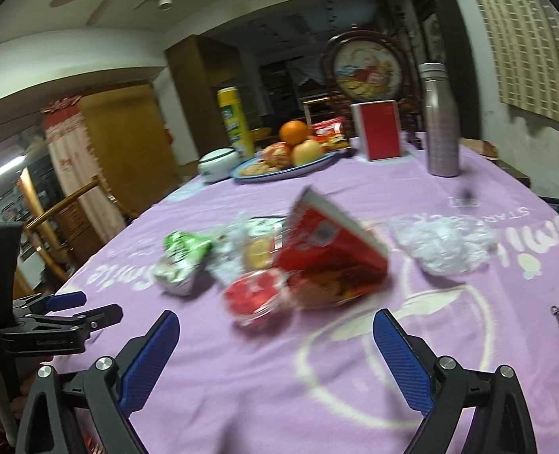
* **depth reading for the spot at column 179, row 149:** 2.58m
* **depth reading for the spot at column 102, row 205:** 1.63m
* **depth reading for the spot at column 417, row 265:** 0.21m
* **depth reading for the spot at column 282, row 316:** 0.20m
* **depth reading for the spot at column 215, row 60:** 2.26m
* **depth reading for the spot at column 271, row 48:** 3.90m
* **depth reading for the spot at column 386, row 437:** 0.09m
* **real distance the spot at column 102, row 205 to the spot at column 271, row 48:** 4.26m
